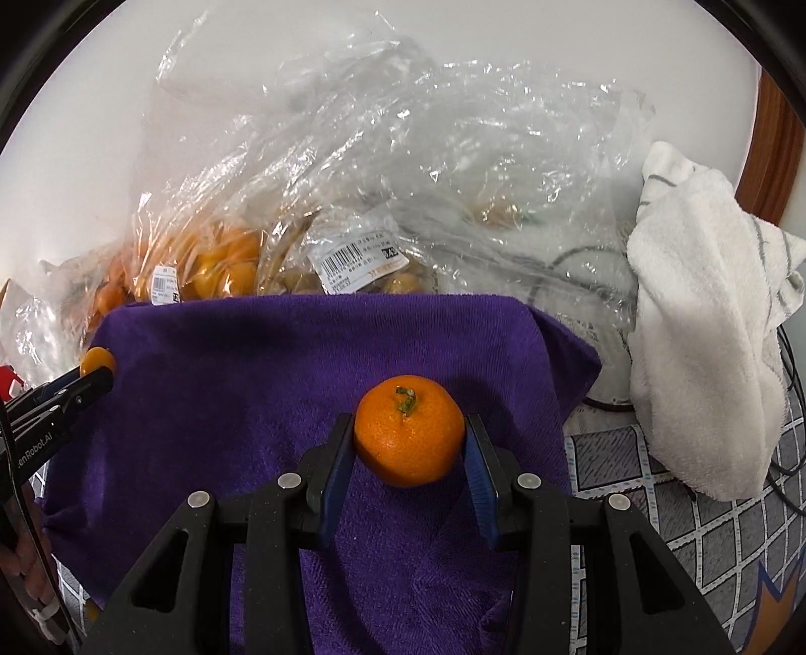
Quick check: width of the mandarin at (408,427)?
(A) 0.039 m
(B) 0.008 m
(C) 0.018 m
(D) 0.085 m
A
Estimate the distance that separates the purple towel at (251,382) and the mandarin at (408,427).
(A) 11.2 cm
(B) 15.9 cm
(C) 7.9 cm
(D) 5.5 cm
A
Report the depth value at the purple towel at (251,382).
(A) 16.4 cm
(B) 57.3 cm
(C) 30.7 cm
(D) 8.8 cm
A
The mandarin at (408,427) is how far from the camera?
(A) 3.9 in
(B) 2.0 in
A
